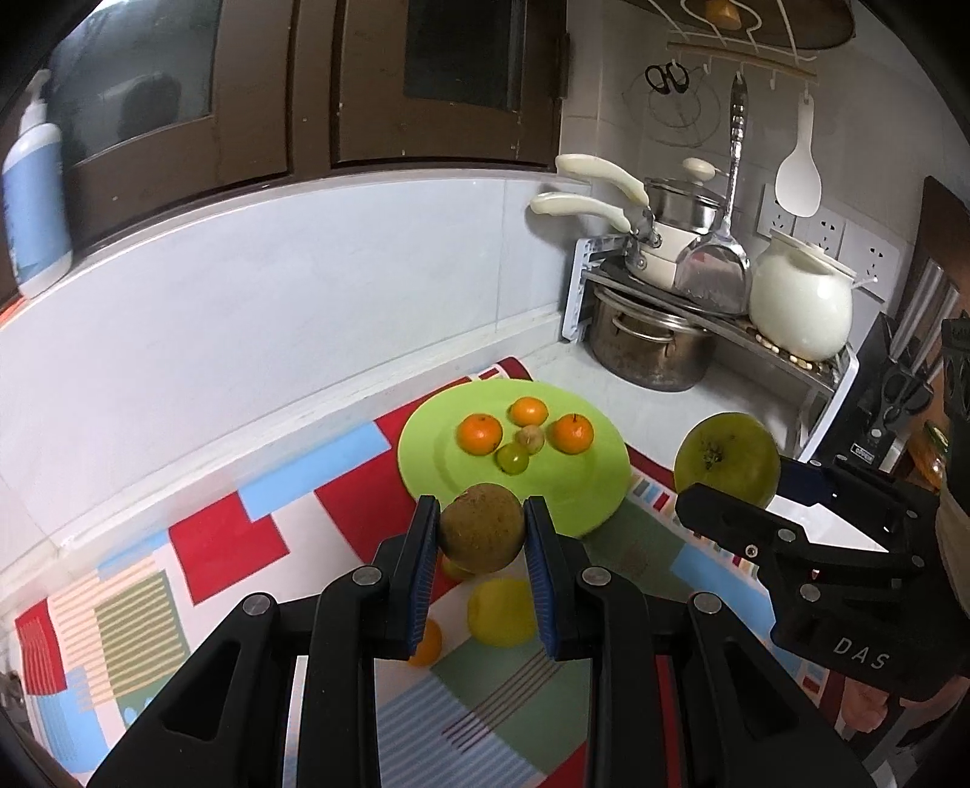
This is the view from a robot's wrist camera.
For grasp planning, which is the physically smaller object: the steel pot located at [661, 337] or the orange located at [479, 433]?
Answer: orange
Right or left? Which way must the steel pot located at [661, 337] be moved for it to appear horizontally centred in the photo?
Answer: left
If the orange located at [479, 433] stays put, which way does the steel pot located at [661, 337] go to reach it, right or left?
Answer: left
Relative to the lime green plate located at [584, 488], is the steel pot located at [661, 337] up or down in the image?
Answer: up
